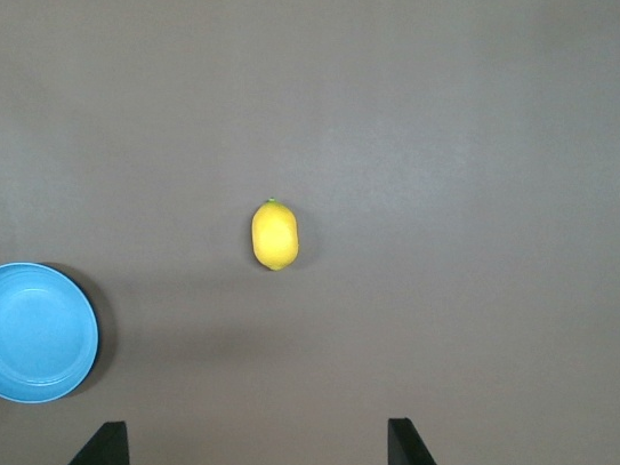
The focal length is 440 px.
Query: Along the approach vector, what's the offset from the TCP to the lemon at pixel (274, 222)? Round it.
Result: 40 cm.
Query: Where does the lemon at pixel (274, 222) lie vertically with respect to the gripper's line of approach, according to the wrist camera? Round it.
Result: 7 cm up.
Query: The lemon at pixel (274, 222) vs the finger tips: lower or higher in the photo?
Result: Higher.
